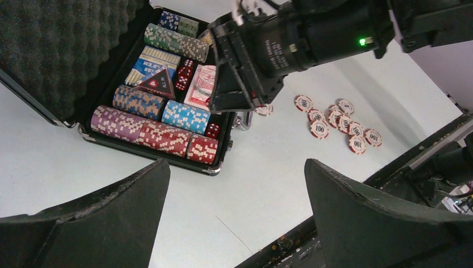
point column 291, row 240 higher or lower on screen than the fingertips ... Lower.
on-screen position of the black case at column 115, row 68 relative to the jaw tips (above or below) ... Above.
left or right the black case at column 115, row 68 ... Left.
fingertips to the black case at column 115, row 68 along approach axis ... 23.9 centimetres.
